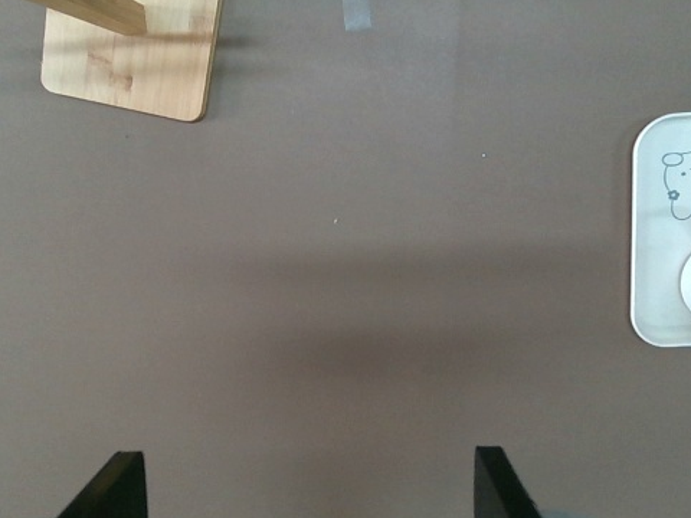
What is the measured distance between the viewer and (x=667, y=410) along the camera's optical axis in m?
0.555

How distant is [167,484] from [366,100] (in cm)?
46.7

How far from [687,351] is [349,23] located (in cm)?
45.3

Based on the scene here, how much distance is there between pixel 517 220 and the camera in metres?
0.530

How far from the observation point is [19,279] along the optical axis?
588 millimetres

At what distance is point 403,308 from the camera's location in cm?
55.7

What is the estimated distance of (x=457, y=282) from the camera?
1.795 feet

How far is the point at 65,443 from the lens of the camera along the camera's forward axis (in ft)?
2.048

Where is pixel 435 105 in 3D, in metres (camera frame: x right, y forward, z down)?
(0.083, 0.514, -0.142)

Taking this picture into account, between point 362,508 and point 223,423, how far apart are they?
0.578 feet

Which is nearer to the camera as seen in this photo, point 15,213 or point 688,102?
point 688,102

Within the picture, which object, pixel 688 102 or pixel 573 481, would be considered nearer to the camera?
pixel 688 102

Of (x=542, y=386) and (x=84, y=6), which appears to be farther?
(x=542, y=386)

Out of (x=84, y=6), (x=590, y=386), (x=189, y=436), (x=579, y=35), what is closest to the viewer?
(x=84, y=6)

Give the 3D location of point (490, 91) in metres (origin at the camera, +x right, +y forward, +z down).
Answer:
(0.133, 0.507, -0.154)

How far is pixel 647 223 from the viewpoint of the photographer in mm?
518

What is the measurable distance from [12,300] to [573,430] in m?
0.604

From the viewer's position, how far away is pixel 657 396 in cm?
55.3

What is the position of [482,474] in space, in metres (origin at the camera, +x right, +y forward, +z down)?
(0.034, 0.140, 0.054)

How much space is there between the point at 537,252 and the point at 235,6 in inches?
14.44

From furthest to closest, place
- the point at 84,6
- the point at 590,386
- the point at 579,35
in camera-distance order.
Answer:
the point at 590,386 > the point at 579,35 > the point at 84,6

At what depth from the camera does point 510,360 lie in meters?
0.558

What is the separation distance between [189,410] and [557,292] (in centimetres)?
40.1
